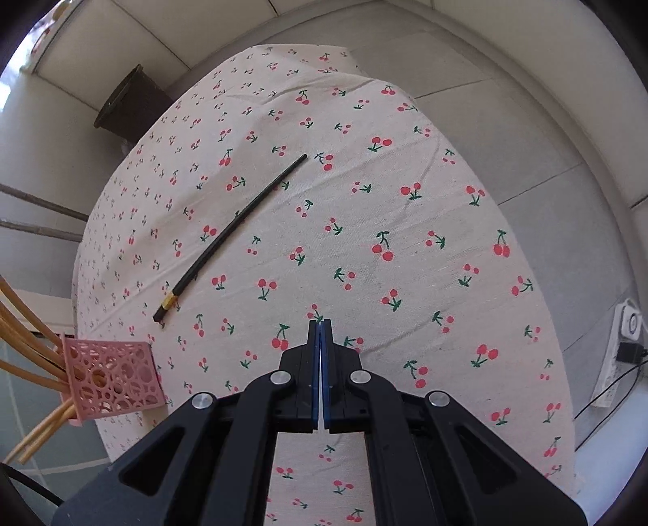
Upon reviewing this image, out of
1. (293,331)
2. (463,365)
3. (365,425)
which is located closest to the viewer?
(365,425)

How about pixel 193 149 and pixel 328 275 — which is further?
pixel 193 149

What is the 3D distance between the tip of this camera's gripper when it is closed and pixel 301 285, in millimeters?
100

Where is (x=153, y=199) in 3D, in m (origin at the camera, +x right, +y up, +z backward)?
(-0.263, 0.108, -0.321)

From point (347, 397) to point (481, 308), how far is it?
15.6cm

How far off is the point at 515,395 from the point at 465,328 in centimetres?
8.6

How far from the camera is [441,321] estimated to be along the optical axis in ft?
0.595

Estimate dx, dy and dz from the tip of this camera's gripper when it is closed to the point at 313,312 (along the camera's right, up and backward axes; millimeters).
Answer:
(-6, -3, -88)

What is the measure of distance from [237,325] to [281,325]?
0.051 m

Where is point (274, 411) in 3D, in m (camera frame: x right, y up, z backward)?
(-0.014, -0.044, -0.067)

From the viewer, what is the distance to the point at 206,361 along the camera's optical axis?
0.245 metres

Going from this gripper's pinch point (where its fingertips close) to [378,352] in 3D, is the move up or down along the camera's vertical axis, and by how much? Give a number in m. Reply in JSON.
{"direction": "down", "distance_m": 0.033}

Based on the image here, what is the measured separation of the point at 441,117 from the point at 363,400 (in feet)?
2.079

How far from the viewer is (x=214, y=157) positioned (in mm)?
288

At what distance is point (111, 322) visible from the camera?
1.080ft

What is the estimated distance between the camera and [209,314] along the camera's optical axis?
25.4 cm

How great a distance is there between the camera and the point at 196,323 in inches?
10.18

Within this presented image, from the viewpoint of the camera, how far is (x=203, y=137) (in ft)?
1.010

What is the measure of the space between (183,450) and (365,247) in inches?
7.70

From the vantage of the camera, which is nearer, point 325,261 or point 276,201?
point 325,261

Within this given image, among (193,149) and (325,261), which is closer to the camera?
(325,261)

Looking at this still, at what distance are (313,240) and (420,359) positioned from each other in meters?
0.141

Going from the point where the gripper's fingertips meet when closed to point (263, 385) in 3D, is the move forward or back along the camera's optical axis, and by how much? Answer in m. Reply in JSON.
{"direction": "back", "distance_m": 0.055}

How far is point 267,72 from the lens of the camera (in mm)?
299

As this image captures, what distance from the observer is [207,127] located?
0.312 m

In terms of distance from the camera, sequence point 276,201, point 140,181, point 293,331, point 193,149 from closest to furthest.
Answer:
point 293,331 < point 276,201 < point 193,149 < point 140,181

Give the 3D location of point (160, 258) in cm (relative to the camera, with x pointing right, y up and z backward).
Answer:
(-22.3, 1.3, -29.8)
